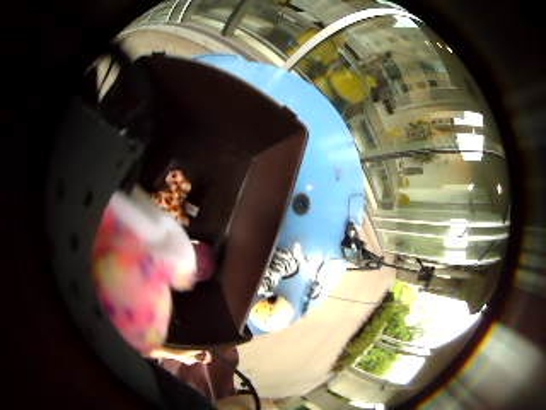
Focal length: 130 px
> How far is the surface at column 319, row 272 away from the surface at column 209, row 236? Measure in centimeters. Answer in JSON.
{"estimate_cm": 45.9}
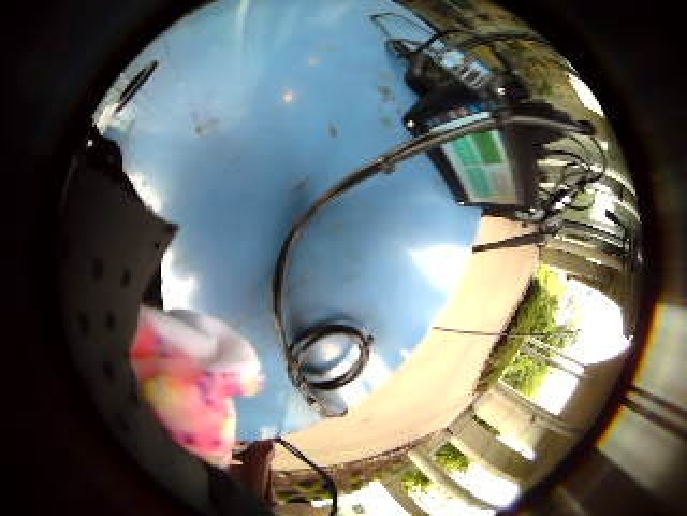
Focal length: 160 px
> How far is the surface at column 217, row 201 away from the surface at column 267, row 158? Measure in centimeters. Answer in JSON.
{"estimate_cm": 4.3}
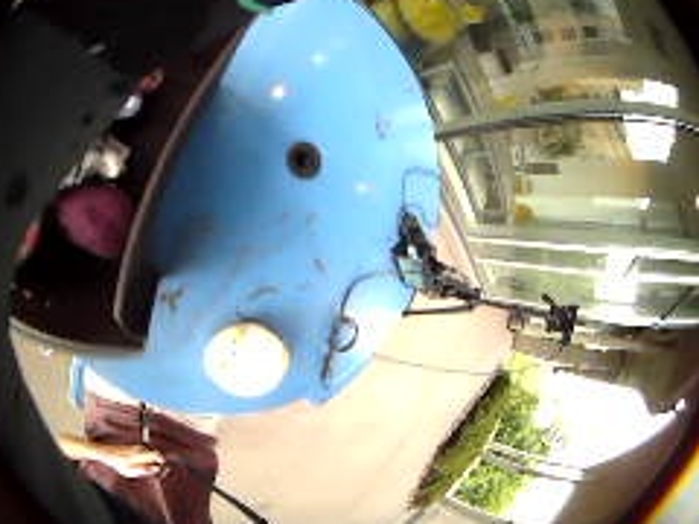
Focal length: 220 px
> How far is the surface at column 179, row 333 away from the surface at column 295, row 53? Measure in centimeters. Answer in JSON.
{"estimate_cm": 54.6}
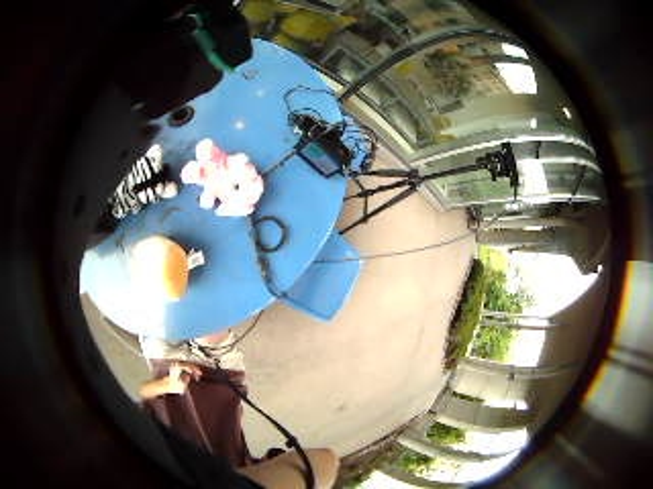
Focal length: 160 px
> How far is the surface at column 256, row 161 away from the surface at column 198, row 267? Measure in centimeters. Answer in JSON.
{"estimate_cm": 26.8}
